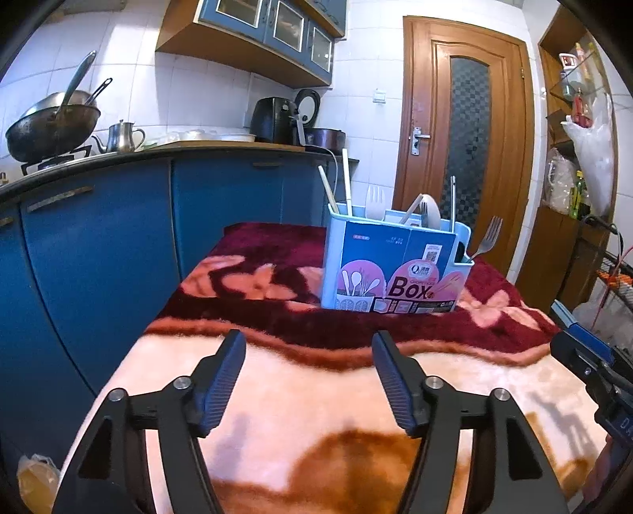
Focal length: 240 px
For this image, is the point at [385, 72] less than 80 centimetres away from the camera? nope
Can you tell me whether the point at [180, 418] or the point at [318, 283] is closer to the camera? Reply in plain English. Of the point at [180, 418] and the point at [318, 283], the lower depth value goes to the point at [180, 418].
Check whether the point at [215, 308] lies at a greater depth than the point at [269, 91]. nope
Tell me how far into the scene the point at [241, 270] sits, measured from the camera. Reply in plain English. The point at [241, 270] appears at a camera distance of 35 centimetres.
What's the z-distance of the point at [386, 139] from the camera? Reply in plain English. The distance from the camera to the point at [386, 139] is 132 centimetres.
What's the length of the vector from the point at [215, 308] to the point at [318, 283]? Reply in plain English. The real-world distance between the point at [215, 308] and the point at [318, 283] is approximately 14 centimetres.
